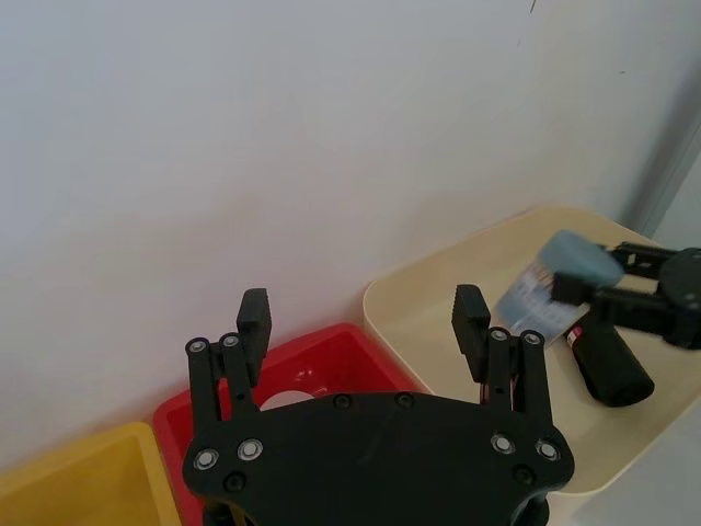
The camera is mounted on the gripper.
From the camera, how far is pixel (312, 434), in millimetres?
102 mm

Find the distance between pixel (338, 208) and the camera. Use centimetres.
35.0 cm

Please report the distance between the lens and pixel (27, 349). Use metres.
0.251 m

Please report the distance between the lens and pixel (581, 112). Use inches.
20.1 in

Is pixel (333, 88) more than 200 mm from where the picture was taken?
yes

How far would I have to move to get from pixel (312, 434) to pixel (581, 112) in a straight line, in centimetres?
54.6 cm

